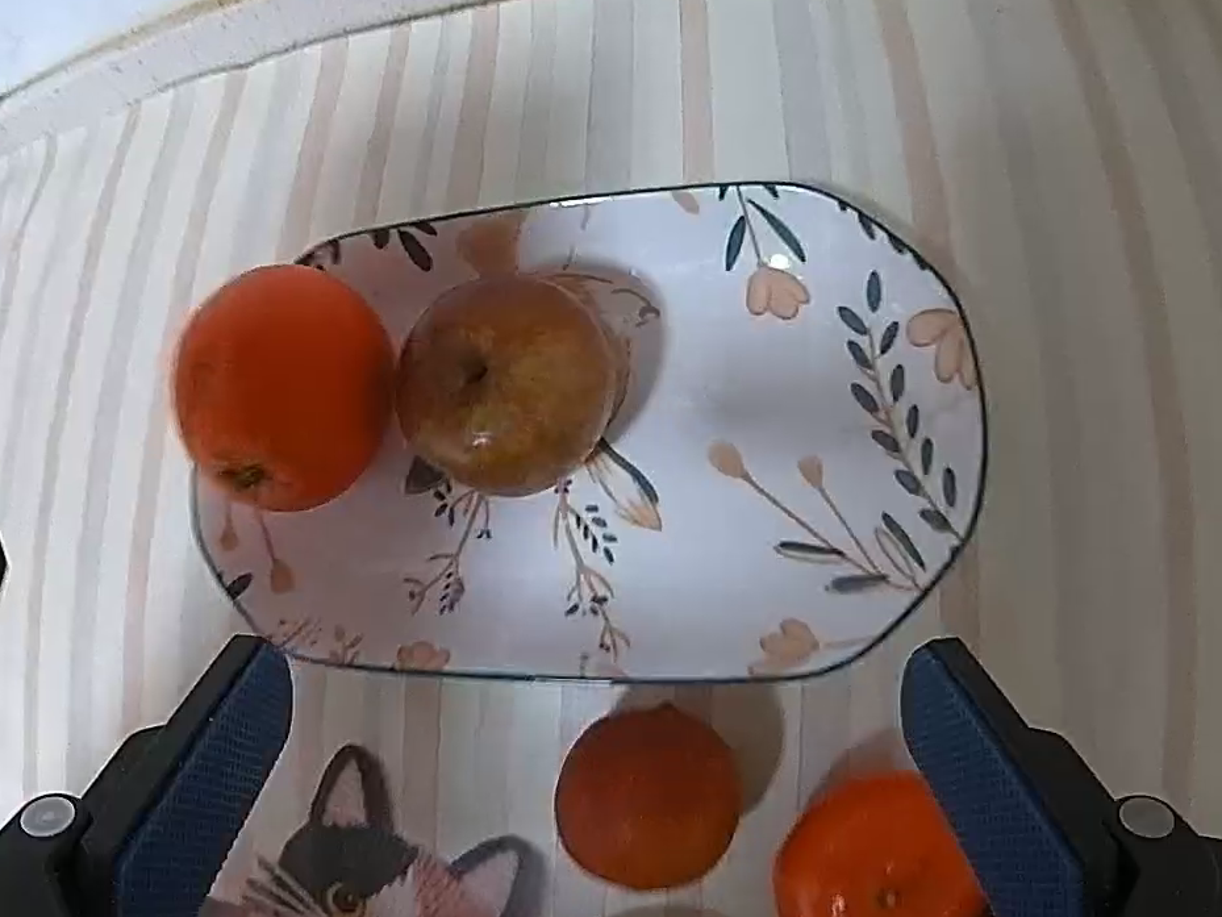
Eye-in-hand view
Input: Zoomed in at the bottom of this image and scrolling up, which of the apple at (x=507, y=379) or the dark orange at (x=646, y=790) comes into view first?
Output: the dark orange
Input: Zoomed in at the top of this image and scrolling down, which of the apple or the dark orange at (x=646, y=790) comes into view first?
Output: the apple
